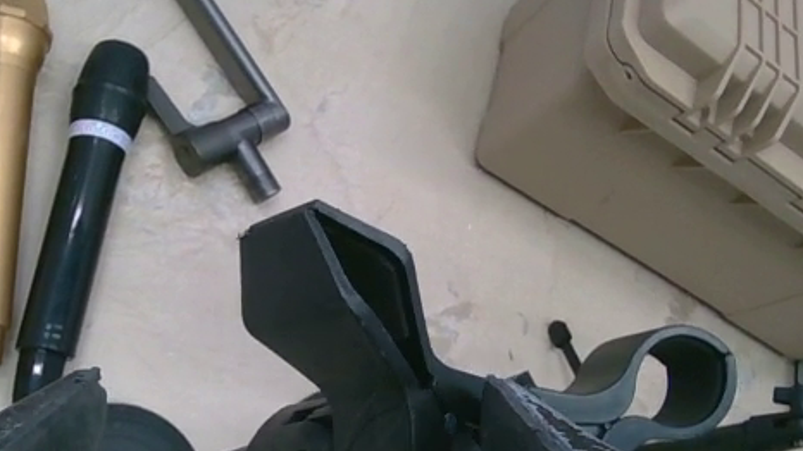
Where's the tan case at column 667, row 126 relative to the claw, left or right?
Right.
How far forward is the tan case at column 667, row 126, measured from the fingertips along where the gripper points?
311 millimeters.
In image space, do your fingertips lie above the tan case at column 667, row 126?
No.
